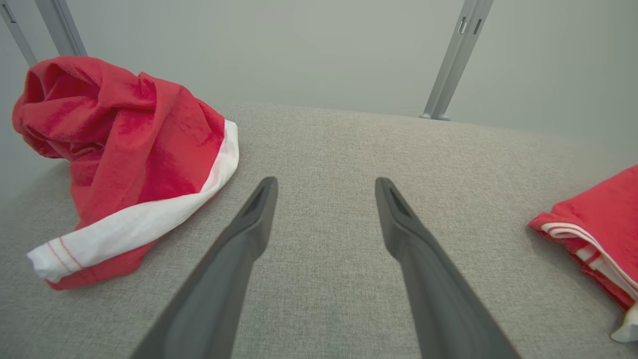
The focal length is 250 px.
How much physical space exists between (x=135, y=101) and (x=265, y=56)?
0.518 meters

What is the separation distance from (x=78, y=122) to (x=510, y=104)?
3.073ft

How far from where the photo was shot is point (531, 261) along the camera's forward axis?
0.196 m

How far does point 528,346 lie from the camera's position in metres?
0.151

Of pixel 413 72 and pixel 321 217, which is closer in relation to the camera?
pixel 321 217

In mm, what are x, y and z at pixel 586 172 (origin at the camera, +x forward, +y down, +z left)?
(311, 3, -364)

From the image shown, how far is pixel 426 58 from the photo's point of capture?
0.629 m

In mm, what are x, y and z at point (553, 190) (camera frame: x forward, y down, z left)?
(269, 23, -270)

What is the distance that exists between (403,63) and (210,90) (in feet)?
1.767

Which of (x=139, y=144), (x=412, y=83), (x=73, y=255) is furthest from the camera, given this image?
(x=412, y=83)

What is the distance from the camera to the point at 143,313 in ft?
0.491

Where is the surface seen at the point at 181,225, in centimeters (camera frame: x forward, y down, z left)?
(19.9, 4.5, 11.4)

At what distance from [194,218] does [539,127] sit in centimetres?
99.4

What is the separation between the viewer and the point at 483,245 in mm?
205

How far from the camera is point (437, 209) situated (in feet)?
0.763

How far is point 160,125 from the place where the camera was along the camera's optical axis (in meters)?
0.181

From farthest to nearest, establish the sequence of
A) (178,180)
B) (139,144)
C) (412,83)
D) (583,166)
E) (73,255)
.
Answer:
(412,83), (583,166), (178,180), (139,144), (73,255)

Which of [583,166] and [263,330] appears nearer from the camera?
[263,330]

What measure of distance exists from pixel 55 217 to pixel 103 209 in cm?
9.7

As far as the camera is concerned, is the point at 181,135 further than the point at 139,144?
Yes

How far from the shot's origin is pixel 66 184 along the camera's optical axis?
232 millimetres

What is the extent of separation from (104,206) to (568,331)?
0.334m

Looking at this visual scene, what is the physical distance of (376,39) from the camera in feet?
1.971
